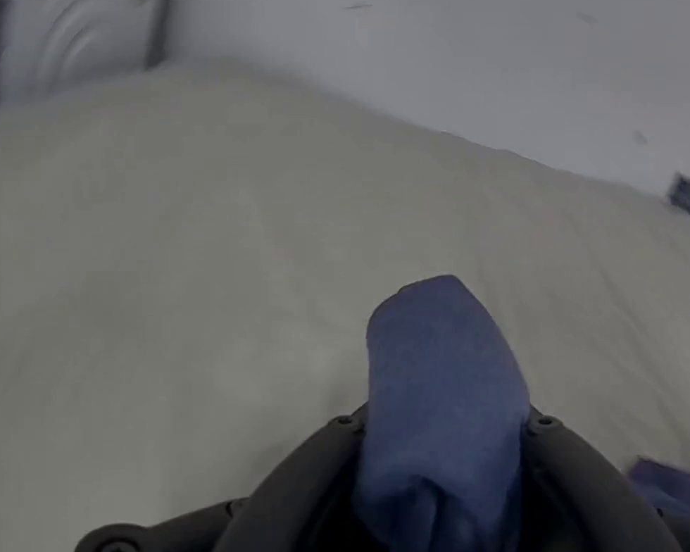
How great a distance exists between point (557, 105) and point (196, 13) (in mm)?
1178

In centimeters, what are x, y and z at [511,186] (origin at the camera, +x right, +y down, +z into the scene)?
(32.9, -17.7, 73.4)

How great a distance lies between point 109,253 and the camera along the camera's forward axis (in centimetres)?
37.3

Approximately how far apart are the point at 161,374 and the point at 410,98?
1044mm

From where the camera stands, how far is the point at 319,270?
41.2cm

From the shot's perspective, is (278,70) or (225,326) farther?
(278,70)

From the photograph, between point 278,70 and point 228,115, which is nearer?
point 228,115

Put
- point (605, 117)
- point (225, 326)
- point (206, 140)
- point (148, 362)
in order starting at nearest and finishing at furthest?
point (148, 362) → point (225, 326) → point (206, 140) → point (605, 117)

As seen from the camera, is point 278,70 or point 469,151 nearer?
point 469,151

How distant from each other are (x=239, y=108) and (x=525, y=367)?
0.767 metres

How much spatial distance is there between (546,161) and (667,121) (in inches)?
18.21

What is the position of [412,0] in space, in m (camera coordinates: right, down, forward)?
(0.149, -0.763, 0.925)

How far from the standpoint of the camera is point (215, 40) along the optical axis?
108.9cm

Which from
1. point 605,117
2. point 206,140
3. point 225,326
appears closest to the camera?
point 225,326

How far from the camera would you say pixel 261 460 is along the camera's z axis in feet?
0.808

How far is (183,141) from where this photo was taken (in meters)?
0.610

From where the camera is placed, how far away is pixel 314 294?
1.253ft

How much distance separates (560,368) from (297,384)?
0.788 ft

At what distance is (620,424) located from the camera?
28.1 cm

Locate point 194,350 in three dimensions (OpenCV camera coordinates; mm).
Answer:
(-121, 59, 308)

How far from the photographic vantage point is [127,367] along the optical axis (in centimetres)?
28.1

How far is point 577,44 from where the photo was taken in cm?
88.4

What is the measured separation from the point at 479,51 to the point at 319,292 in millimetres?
953
